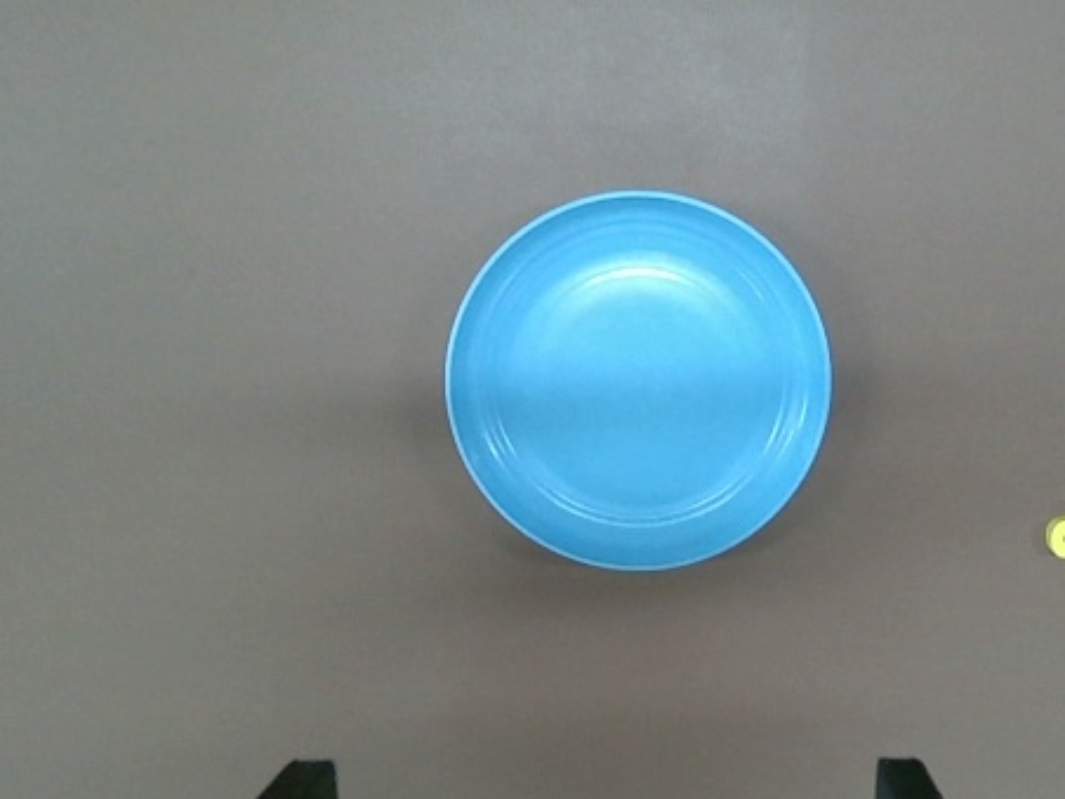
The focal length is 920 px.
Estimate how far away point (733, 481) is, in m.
0.493
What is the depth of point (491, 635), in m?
0.516
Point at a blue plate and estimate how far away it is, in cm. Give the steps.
Location: (639, 378)
Endpoints: (444, 380), (832, 380)
Size in pixels = 832 - 444 = 388 px
True size ≈ 19.8 cm
Depth = focal length · true size / size in pixels = 920 · 19.8 / 388 = 46.9 cm
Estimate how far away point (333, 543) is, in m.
0.499
